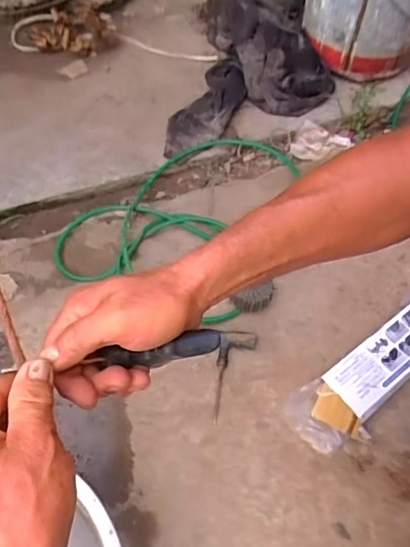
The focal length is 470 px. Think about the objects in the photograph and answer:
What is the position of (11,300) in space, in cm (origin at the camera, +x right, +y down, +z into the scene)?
(-32.0, 4.6, 80.1)

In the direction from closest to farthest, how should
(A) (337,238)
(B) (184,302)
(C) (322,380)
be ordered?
(B) (184,302), (A) (337,238), (C) (322,380)

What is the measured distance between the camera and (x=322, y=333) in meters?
0.742

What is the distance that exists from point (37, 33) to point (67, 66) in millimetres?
105

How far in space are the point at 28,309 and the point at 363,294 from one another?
560 mm

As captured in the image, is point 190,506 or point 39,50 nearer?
point 190,506

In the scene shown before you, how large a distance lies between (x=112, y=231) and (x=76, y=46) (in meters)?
0.600

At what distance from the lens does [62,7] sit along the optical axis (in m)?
1.188

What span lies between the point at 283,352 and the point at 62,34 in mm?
976

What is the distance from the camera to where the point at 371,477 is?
623 millimetres

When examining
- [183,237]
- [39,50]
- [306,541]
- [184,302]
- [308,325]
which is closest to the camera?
[184,302]

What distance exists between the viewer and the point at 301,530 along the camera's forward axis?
591 millimetres

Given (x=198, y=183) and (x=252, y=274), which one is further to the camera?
(x=198, y=183)

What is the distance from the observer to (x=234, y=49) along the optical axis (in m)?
1.159

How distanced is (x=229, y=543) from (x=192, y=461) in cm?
11.1

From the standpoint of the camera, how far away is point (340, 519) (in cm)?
59.7

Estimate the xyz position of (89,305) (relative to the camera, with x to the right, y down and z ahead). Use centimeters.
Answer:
(-7.7, 2.2, 32.3)

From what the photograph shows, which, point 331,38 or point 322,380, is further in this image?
point 331,38

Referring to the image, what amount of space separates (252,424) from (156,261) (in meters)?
0.331

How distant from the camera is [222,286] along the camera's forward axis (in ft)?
1.147

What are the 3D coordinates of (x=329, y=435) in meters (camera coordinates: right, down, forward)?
(0.171, 0.221, 0.631)

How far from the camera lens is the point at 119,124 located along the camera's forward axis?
3.464ft

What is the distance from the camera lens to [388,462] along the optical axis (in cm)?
63.1
